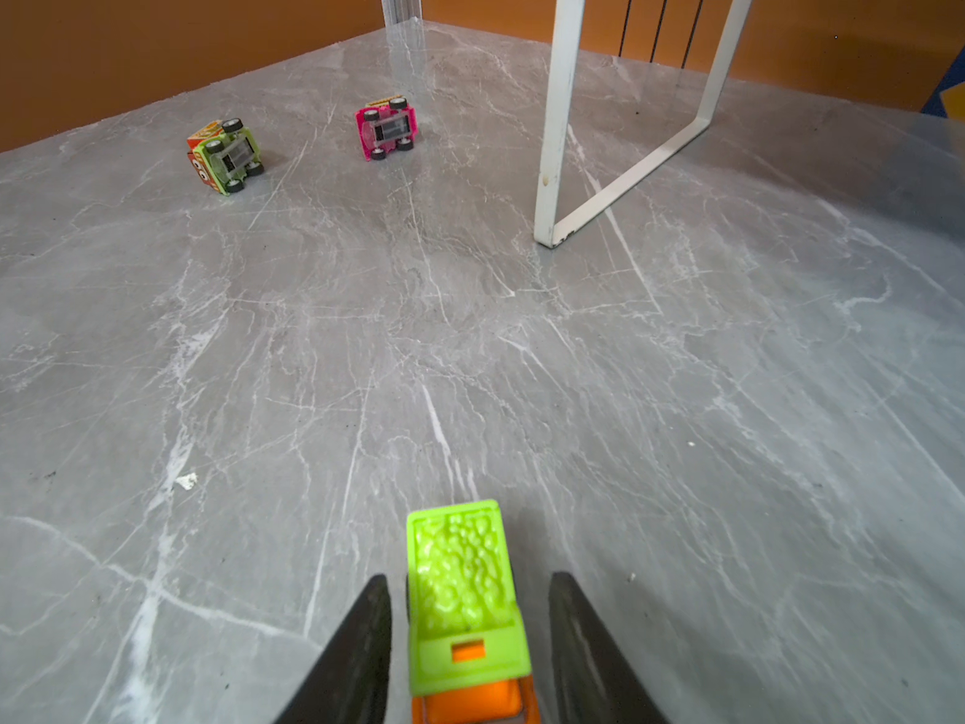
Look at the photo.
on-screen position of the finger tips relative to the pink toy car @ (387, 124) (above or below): below
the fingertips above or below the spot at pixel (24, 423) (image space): below
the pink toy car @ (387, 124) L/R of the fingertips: left
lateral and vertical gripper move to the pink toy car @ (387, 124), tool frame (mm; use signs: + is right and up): (-55, 93)
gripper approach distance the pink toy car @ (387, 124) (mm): 275
